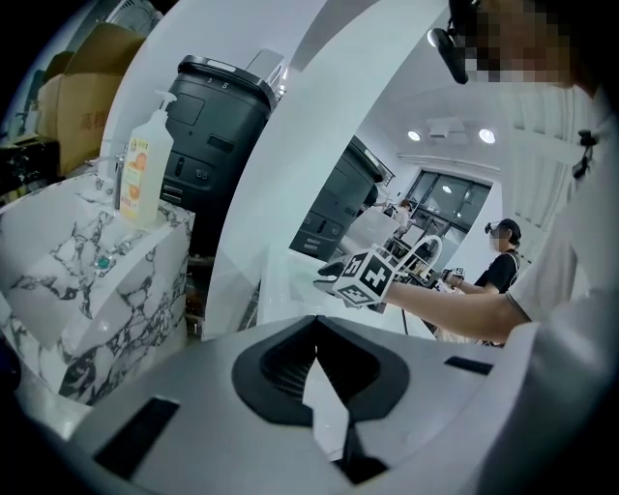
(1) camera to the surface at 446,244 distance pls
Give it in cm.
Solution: 400.9 centimetres
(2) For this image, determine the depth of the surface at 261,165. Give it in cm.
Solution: 33.7 centimetres
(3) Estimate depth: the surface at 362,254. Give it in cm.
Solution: 24.9 centimetres
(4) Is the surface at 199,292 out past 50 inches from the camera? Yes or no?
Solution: no
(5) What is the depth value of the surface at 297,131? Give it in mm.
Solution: 312 millimetres
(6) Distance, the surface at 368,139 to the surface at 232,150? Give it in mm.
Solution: 6400 millimetres
